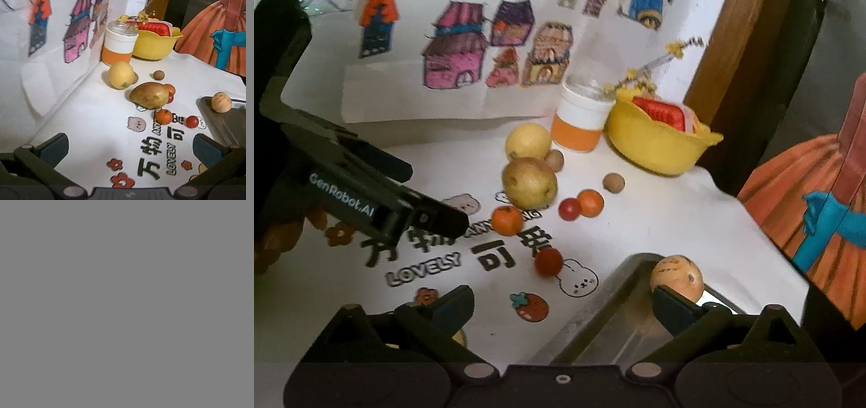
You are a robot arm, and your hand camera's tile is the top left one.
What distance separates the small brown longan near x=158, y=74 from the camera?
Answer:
Its depth is about 49.0 centimetres.
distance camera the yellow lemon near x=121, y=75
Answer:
39.4 centimetres or so.
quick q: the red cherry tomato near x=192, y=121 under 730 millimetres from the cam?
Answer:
yes
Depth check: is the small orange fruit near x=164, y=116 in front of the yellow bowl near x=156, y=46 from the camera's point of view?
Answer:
yes
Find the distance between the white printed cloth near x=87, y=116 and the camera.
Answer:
32.7 centimetres or so.
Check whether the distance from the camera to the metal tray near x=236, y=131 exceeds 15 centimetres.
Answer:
yes
